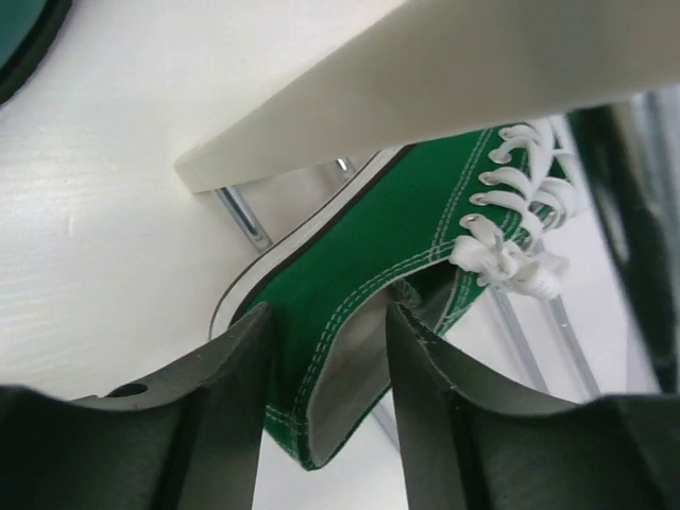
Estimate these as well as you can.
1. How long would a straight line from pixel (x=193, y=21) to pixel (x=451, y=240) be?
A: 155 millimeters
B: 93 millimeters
A: 155 millimeters
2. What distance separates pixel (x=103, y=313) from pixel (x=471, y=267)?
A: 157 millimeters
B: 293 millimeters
A: 157 millimeters
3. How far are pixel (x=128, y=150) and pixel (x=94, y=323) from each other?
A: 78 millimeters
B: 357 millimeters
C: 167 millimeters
A: 78 millimeters
